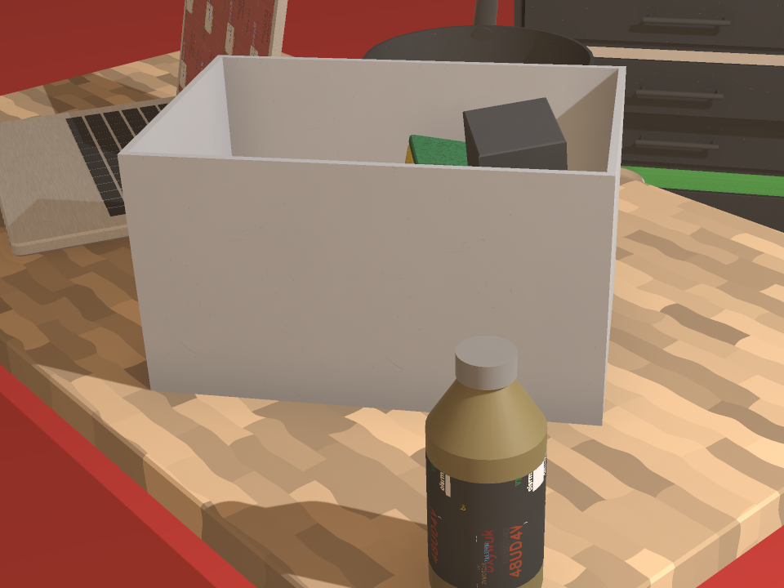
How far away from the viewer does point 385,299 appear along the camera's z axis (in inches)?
31.12

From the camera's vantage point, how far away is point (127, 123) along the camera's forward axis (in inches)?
50.63

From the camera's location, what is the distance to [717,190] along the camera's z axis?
8.777ft

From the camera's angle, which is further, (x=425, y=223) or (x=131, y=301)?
(x=131, y=301)

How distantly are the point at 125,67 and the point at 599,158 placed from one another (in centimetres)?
74.8

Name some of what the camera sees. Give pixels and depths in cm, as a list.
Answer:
- bottle (486, 474): 61.3 cm

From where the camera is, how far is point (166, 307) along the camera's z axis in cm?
82.4

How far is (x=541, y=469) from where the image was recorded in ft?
2.07

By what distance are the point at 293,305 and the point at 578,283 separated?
17.9 cm

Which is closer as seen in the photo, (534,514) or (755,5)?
(534,514)

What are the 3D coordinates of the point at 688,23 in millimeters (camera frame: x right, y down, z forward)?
(551, -503, 2370)

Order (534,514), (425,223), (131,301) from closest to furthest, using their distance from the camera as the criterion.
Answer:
(534,514) < (425,223) < (131,301)

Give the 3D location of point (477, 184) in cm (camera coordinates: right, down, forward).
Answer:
(5.0, -6.4, 74.2)

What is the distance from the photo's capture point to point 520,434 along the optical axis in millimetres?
614

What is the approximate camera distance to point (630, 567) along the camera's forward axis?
26.94 inches

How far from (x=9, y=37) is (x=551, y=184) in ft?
13.19

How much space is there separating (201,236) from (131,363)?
0.468 feet

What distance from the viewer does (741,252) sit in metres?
1.01
